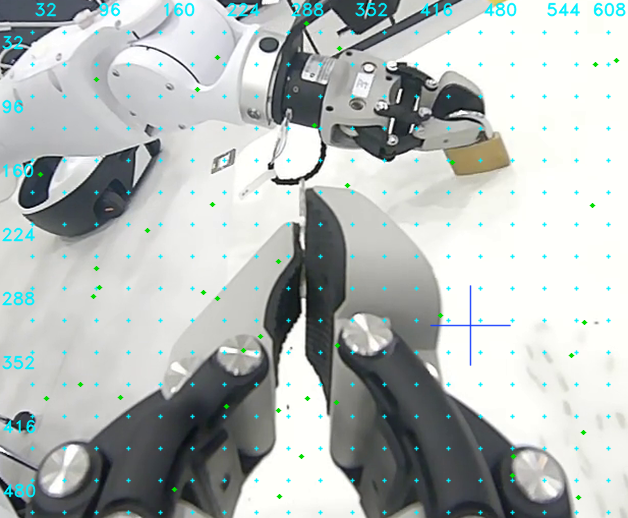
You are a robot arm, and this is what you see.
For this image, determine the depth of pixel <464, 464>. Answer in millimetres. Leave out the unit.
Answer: 71
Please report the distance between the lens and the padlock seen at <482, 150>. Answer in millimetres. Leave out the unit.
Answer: 382
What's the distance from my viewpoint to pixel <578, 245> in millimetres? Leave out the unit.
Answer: 315
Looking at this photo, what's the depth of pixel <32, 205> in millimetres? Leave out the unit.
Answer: 2190
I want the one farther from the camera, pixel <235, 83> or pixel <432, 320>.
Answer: pixel <235, 83>
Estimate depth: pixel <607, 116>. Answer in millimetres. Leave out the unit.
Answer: 366
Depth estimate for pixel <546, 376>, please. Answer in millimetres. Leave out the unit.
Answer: 278
